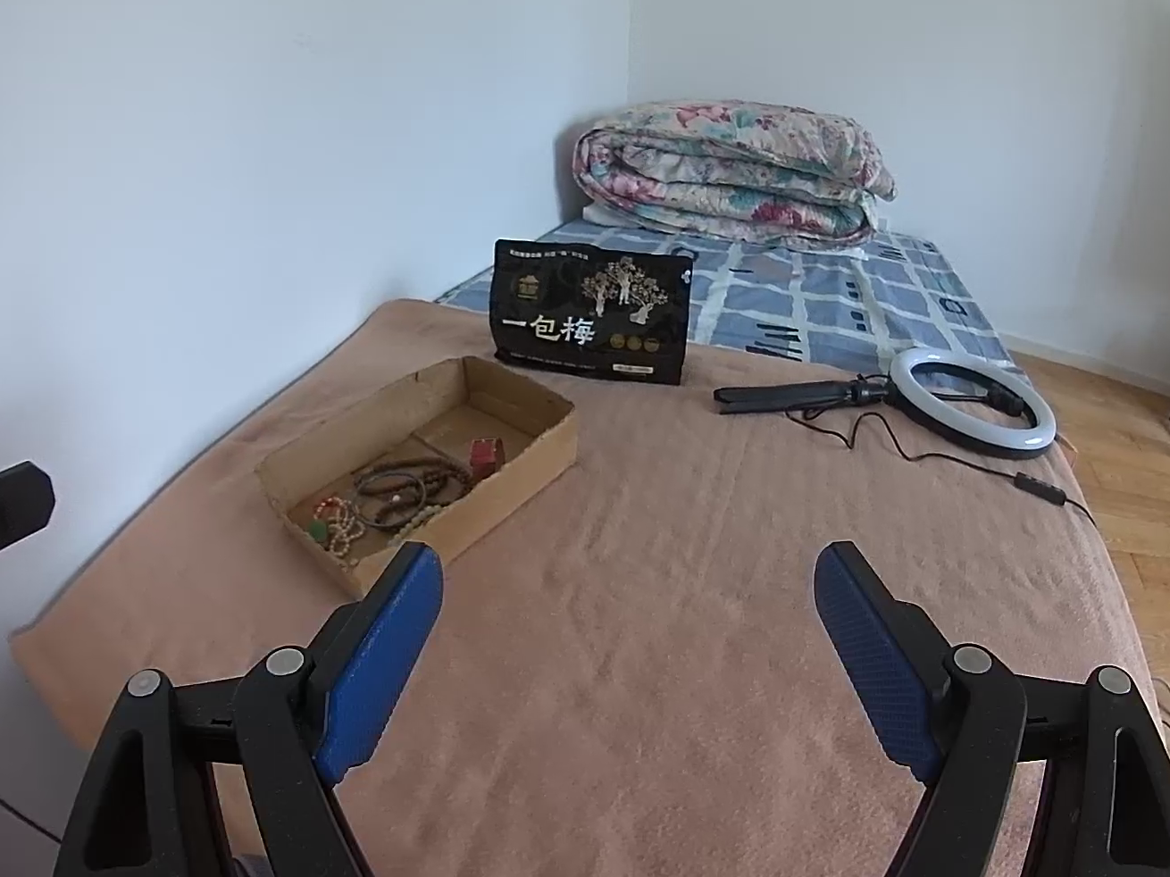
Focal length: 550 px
the shallow cardboard box depth from viewpoint - 55.4 cm
the black snack bag depth from viewpoint - 62.6 cm
width of the black snack bag in scene - 14.9 cm
true length of the black snack bag - 23.3 cm
